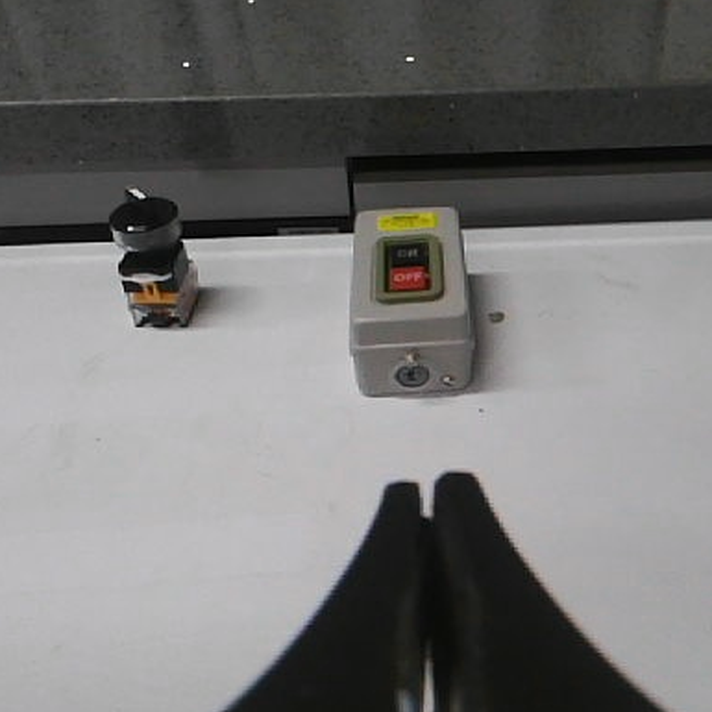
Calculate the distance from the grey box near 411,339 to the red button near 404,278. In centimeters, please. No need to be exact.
Around 3 centimeters.
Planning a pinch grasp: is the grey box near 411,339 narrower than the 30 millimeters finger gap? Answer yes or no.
No.
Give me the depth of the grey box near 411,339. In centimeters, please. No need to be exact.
Somewhere near 42 centimeters.
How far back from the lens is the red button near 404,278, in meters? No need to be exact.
Maybe 0.44 meters.
